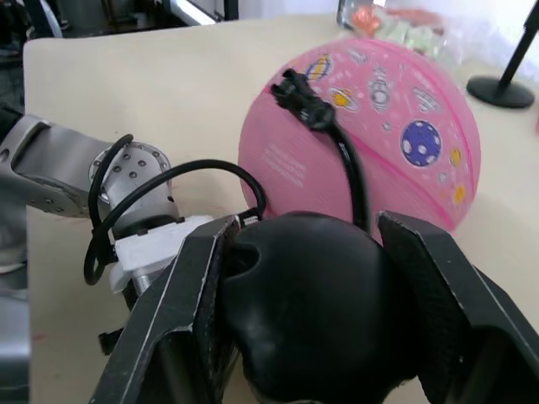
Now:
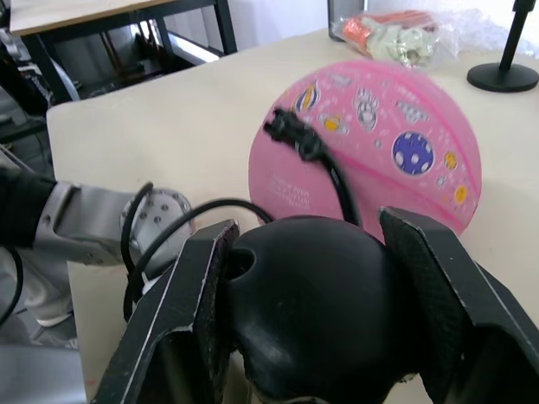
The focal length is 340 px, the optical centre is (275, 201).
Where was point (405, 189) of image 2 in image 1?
[406, 179]
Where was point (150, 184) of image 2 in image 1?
[129, 137]
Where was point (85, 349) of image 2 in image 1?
[36, 302]
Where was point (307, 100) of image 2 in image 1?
[318, 70]
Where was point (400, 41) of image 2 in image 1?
[407, 38]
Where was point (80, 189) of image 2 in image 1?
[49, 128]
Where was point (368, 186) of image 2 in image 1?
[370, 170]
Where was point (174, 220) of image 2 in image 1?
[151, 177]
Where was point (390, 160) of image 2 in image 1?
[397, 146]
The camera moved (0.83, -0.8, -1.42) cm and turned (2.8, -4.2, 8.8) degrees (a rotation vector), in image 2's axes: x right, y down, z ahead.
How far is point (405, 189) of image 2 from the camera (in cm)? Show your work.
Match in image 1: (406, 179)
Lens distortion: small
With the camera's turn undone = (406, 179) rotated by (-2.8, 4.2, -8.8) degrees = (431, 173)
Disparity in x = 431 - 405 = 26 px
Pixels from centre = 431 - 275 = 156 px
Depth = (focal length * move right - pixels from centre * move ahead) / disparity = (340 * 0.83 - 156 * (-1.42)) / 26 = (282.2 - (-221.52)) / 26 = 503.72 / 26 = 19.4 cm
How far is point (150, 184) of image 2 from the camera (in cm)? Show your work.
Match in image 1: (129, 137)
Lens distortion: small
With the camera's turn undone = (129, 137) rotated by (-2.8, 4.2, -8.8) degrees = (152, 176)
Disparity in y = 176 - 184 = -8 px, too small to triangulate
Depth ~ 27.9 cm
